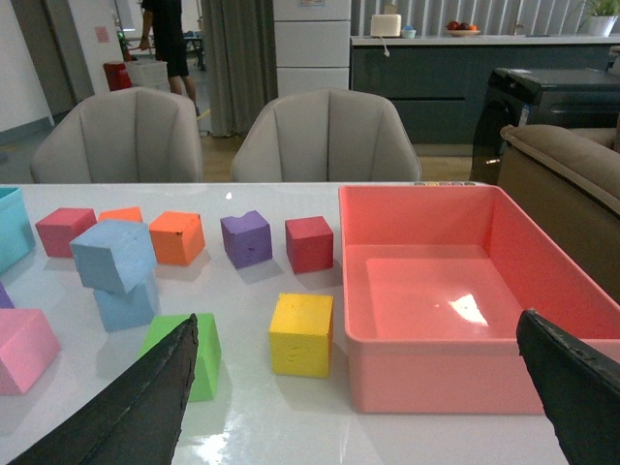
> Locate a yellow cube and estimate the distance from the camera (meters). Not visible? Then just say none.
301,334, 0.375 meters
